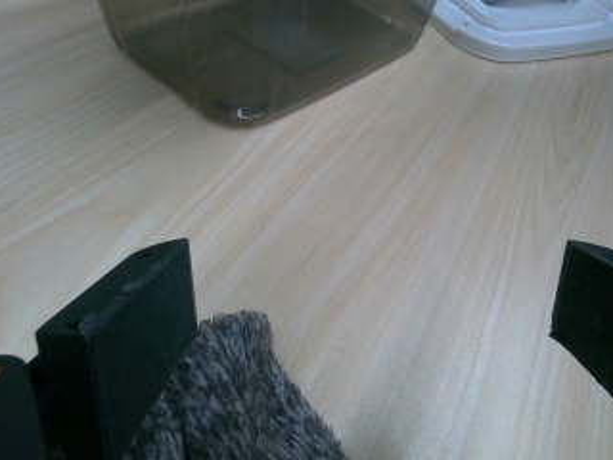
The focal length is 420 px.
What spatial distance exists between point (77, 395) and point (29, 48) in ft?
0.866

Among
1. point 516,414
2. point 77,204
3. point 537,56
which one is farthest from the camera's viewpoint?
point 537,56

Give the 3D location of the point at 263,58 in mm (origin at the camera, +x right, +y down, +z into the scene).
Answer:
(-20, -82, 200)

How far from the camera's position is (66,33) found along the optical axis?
269mm

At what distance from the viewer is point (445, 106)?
0.270 metres

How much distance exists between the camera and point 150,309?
3.06 inches

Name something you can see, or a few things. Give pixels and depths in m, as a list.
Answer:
- grey cloth [228, 403]: 0.113 m

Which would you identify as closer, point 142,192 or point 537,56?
point 142,192

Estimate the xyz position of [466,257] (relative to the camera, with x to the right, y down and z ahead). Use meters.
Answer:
(0.076, 0.013, 0.192)

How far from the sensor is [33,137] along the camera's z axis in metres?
0.210

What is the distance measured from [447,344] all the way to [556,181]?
0.138 metres

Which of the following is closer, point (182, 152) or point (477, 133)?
point (182, 152)

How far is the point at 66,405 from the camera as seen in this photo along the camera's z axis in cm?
6.4

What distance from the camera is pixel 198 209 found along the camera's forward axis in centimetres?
19.3

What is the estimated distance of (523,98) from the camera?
0.946ft

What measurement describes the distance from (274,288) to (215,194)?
0.189ft

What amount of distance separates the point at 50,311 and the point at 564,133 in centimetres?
30.3

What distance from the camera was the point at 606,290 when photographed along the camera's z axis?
6.6cm
